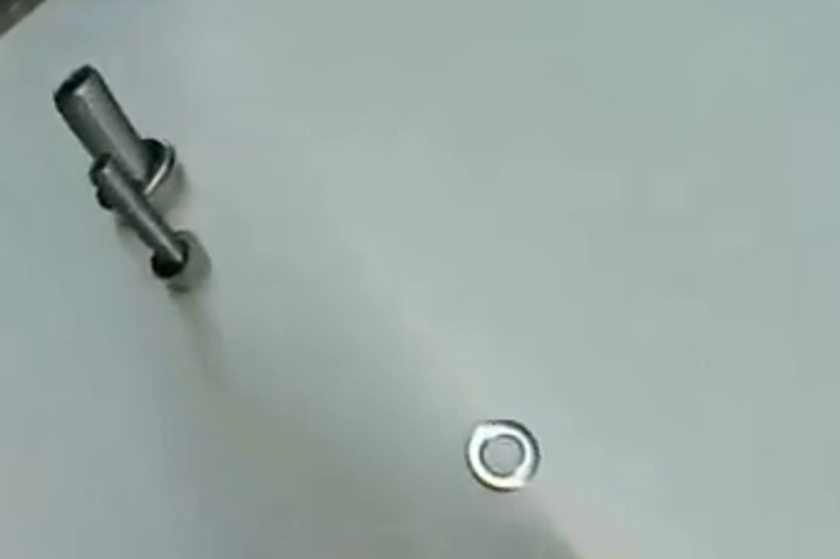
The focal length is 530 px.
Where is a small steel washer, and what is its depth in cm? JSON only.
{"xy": [498, 433], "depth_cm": 14.4}
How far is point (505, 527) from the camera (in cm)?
13.4
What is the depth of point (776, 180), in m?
0.182
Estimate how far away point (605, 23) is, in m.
0.221
